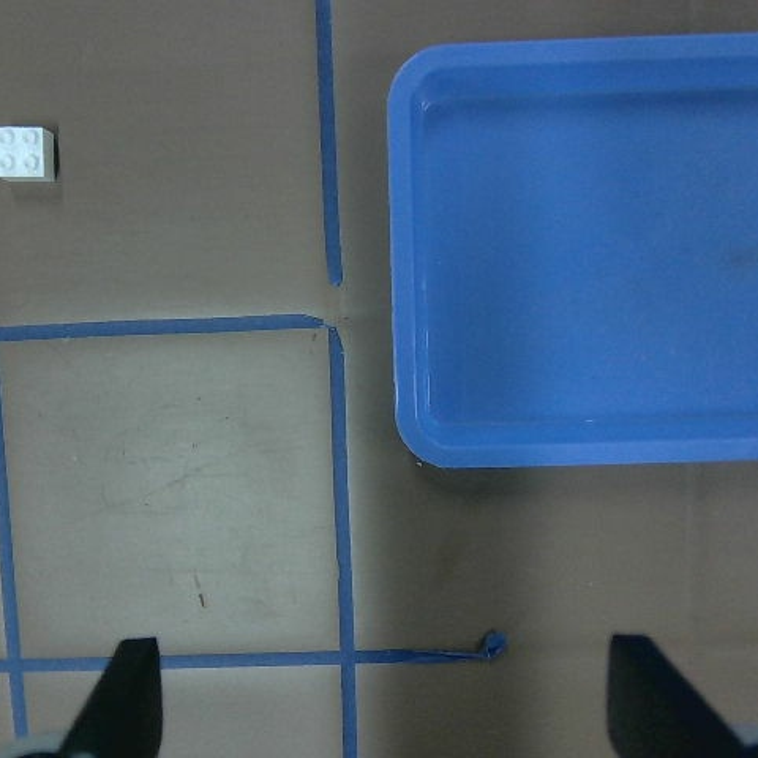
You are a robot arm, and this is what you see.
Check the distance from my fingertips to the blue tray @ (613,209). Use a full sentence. Measured at the fingertips, my distance to the blue tray @ (613,209) is 408 mm.
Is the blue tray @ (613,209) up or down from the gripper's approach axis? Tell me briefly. It's up.
